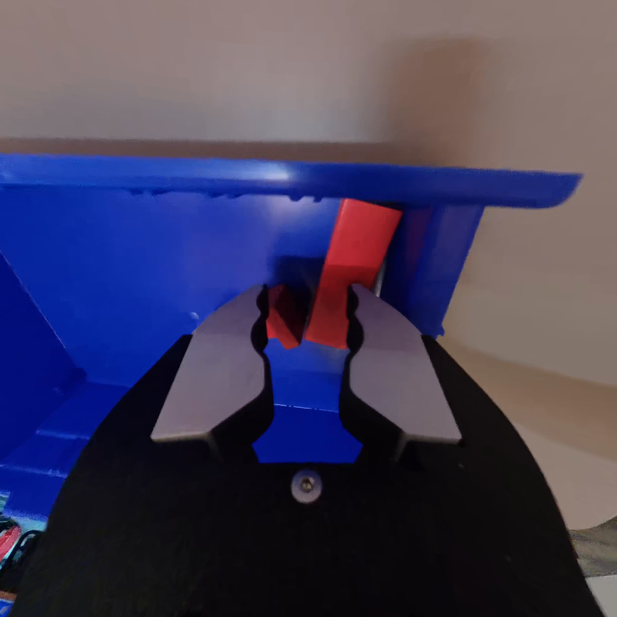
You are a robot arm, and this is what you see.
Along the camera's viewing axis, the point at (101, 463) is 0.06 m out.
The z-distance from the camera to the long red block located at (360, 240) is 0.13 m.
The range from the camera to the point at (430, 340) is 0.09 m.
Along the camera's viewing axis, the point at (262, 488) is 0.05 m out.
